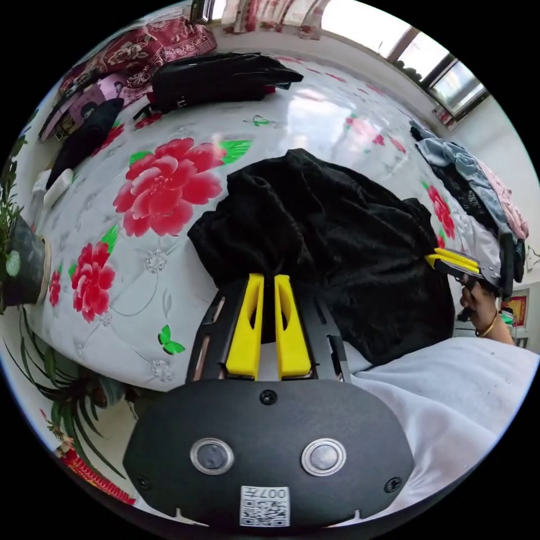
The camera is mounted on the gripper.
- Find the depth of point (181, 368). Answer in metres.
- 0.155 metres.
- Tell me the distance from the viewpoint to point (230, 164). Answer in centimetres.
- 20.8 centimetres.
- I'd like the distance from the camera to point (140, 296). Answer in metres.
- 0.164 metres.
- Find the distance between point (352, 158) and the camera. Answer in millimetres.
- 257 millimetres.
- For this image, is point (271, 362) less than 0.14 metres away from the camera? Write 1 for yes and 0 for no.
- 0
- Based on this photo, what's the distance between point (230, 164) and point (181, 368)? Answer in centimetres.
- 29.5 centimetres.
